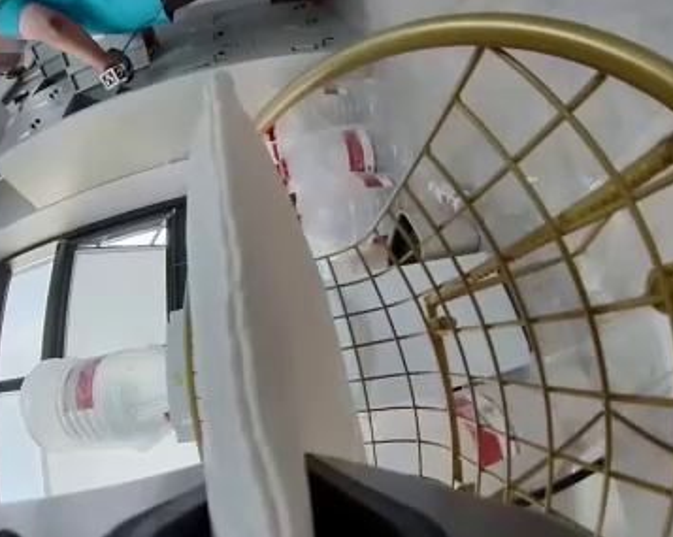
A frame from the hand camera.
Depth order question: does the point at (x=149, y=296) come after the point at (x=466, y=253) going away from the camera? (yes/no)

Yes.

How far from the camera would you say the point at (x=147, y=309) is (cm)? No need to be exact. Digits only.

132

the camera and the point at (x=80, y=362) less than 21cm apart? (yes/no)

No.

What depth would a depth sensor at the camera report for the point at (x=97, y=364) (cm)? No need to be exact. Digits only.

52

